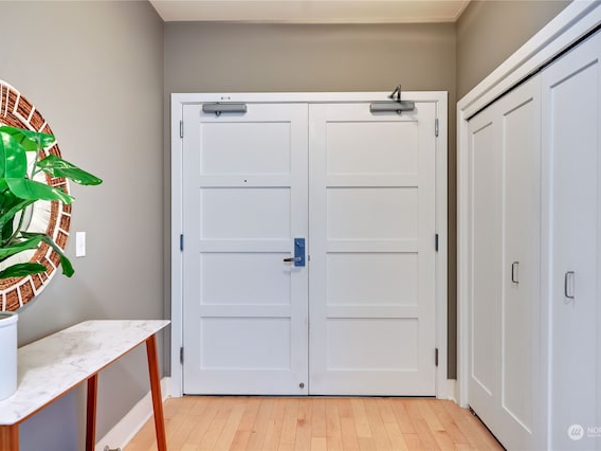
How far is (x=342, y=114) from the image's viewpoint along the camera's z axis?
2482 mm

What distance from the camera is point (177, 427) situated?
214 cm

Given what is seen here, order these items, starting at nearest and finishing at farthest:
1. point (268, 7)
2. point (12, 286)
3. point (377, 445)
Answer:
1. point (12, 286)
2. point (377, 445)
3. point (268, 7)

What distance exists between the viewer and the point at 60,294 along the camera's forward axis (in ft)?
5.04

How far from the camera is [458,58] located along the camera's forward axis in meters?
2.41

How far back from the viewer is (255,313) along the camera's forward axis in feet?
8.27

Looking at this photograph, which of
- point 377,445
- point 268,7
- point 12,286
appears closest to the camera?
point 12,286

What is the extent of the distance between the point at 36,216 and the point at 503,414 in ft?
7.91

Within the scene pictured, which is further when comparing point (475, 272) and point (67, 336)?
point (475, 272)

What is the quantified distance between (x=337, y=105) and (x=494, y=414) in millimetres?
2156

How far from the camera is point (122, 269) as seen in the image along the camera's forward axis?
202 centimetres

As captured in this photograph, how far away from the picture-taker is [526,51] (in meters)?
1.61

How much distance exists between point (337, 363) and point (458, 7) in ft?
8.32

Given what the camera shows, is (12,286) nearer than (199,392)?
Yes

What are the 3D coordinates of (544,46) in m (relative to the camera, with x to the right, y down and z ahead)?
(1.05, -0.77, 1.50)

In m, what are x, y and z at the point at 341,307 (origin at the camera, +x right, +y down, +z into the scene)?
(0.29, 0.58, 2.49)

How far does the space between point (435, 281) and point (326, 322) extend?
2.69ft

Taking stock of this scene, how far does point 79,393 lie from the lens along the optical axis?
1.62 meters

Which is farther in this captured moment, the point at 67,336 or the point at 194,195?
the point at 194,195

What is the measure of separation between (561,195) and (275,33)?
205 cm

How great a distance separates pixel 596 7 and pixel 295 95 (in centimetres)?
165

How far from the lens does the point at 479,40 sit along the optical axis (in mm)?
2104

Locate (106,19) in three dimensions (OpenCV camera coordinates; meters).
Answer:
(-1.01, -1.07, 1.87)
